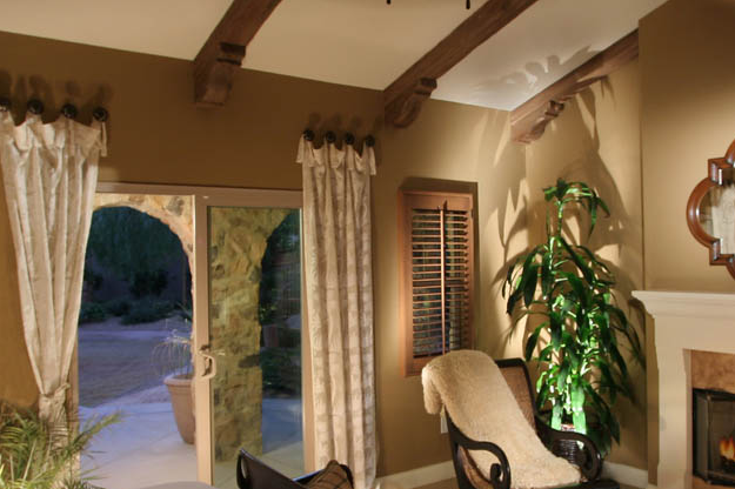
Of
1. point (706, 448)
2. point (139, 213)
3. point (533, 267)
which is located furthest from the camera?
point (139, 213)

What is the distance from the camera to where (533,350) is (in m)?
5.12

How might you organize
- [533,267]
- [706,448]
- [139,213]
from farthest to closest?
1. [139,213]
2. [533,267]
3. [706,448]

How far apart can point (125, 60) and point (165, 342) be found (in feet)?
5.15

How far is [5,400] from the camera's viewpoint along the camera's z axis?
12.0 feet

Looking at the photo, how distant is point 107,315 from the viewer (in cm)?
525

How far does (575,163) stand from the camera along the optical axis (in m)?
5.21

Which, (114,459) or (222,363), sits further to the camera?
(114,459)

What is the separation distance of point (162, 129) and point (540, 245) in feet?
8.42

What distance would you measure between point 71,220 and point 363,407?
2020 millimetres

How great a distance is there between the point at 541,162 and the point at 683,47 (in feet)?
4.84

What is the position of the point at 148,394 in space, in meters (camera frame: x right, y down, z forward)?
(-1.85, 1.29, 6.39)

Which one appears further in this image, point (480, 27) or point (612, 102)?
point (612, 102)

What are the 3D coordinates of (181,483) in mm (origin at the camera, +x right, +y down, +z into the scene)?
(-707, 921, 2832)

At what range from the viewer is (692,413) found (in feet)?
13.4

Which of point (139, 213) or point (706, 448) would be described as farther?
point (139, 213)

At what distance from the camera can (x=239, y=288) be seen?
4443 millimetres

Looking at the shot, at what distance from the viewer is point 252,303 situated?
4.49m

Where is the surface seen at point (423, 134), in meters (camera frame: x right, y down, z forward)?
(0.40, -0.74, 5.16)

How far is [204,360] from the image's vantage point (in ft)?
13.9

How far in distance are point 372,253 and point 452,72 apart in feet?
4.17

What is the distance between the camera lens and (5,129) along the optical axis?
12.1 feet

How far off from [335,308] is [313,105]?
4.14ft
